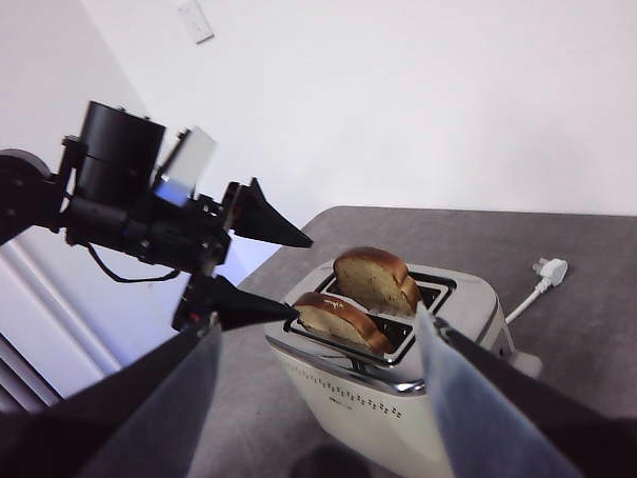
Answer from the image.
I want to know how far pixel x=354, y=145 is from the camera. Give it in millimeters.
around 1049 millimeters
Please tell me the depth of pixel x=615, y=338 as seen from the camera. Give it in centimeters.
around 56.0 centimeters
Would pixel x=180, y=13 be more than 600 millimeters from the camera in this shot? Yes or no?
yes
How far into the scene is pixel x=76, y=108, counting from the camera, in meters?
around 1.376 meters
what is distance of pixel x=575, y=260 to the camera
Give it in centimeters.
around 69.4 centimeters
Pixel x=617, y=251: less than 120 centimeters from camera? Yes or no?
yes
